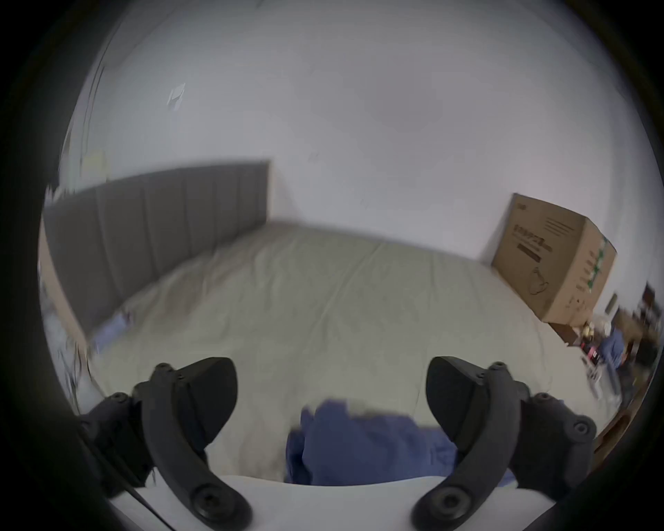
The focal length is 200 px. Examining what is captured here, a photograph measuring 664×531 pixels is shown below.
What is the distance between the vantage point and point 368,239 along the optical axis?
3.598 feet

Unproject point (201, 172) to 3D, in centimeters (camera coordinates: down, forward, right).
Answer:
(-34.9, 56.8, -48.7)

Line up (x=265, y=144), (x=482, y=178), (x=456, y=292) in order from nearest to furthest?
(x=456, y=292)
(x=482, y=178)
(x=265, y=144)

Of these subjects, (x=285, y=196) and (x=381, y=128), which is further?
(x=285, y=196)

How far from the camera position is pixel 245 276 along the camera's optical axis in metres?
0.60

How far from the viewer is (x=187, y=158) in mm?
1135

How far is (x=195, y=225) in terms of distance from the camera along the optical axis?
0.62 meters

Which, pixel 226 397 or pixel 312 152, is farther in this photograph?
pixel 312 152

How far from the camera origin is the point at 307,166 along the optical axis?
104.2cm

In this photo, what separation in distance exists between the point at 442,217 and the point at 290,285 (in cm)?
93.2

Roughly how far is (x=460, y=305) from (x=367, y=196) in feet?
2.44

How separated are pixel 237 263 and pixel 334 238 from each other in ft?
1.76

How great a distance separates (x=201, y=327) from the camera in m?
0.38

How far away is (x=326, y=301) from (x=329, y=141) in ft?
2.93

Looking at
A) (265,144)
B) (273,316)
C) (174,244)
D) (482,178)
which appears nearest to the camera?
(273,316)

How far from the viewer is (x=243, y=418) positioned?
0.769 feet

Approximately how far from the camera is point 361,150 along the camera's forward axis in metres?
0.95

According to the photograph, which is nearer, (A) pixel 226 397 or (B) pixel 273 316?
(A) pixel 226 397

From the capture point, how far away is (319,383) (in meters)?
0.32

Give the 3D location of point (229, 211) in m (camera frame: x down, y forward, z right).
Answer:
(-0.249, 0.790, -0.468)

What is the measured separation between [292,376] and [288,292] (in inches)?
10.79

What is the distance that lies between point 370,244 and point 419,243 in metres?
0.33

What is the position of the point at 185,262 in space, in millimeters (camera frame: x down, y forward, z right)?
(-12, 600, -547)
